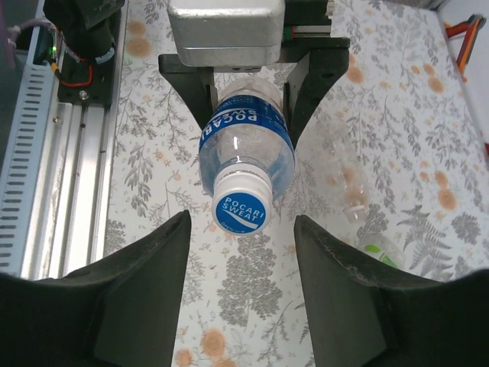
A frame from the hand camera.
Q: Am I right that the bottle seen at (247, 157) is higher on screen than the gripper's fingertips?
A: yes
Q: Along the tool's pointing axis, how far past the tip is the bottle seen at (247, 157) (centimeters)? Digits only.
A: 3.7
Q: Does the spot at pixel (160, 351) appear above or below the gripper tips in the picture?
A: below
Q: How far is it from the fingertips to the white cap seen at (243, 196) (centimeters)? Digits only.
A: 1.5
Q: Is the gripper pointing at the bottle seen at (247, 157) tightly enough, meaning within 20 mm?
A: yes
